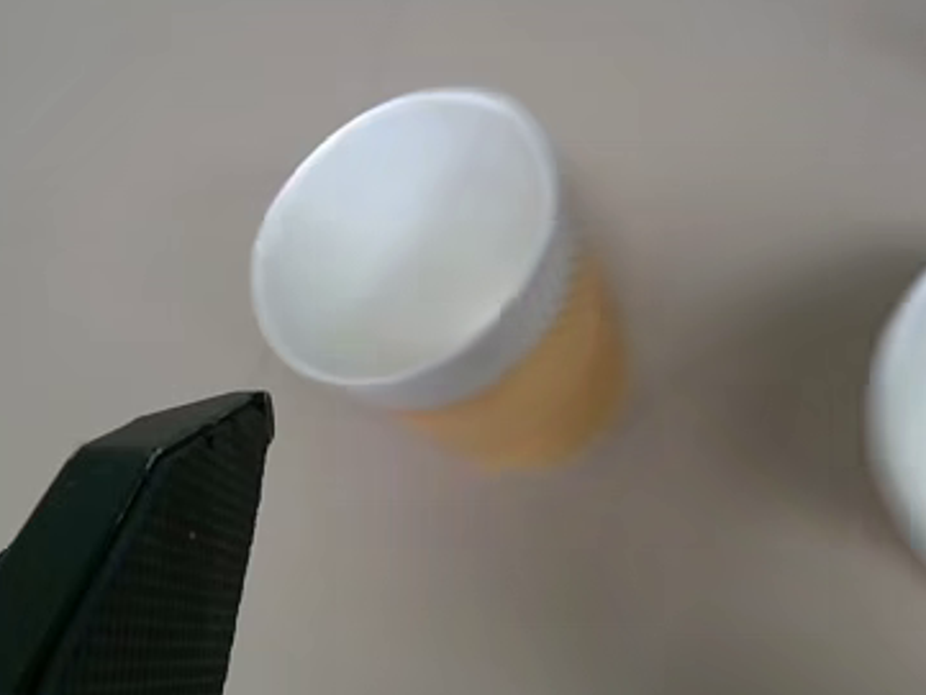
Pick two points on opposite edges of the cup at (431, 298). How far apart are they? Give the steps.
True span ≈ 6.6 cm
Opposite edges: (284, 358), (579, 239)
Span in the image = sqrt((579 - 284)^2 + (358 - 239)^2) = 318 px
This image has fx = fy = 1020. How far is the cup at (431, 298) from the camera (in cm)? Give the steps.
Depth = focal length * true span / span in the image = 1020 * 6.6 / 318 = 21.2 cm
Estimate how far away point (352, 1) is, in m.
0.390
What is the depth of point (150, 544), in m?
0.071
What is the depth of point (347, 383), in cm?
20.6
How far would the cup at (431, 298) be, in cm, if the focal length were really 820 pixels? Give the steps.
Depth = focal length * true span / span in the image = 820 * 6.6 / 318 = 17.0 cm
